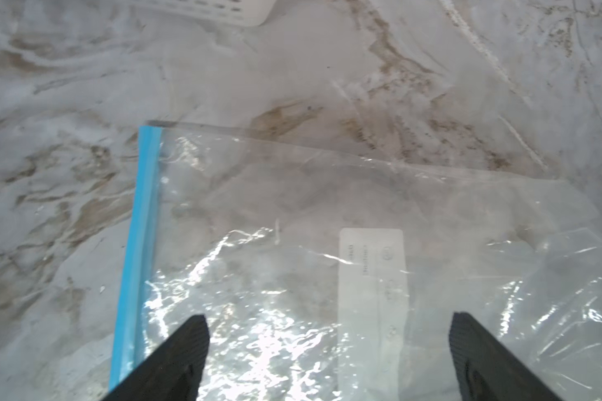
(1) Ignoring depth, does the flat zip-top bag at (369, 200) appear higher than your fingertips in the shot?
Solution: Yes
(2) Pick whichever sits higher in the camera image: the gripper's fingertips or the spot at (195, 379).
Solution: The gripper's fingertips
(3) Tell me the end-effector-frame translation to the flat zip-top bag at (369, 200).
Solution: Right: 3.2 cm, down: 3.0 cm and forward: 12.2 cm
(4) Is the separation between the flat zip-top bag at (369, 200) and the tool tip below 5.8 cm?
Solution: No
